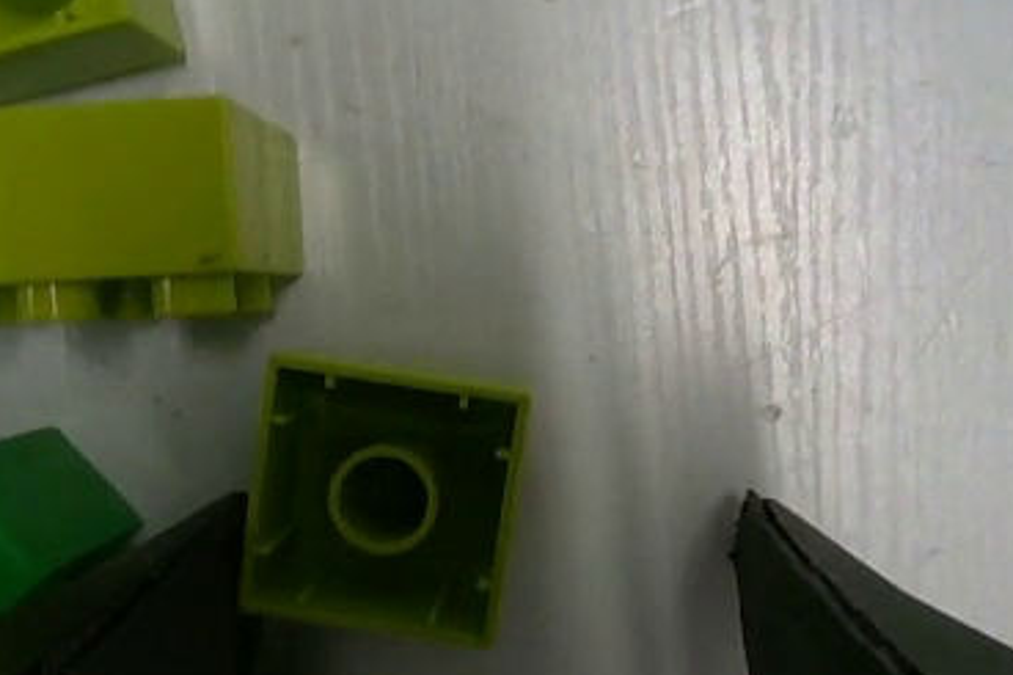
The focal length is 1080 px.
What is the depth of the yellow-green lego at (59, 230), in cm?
12.1
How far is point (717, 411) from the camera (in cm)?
14.9
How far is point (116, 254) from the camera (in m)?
0.118
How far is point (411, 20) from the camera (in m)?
0.145
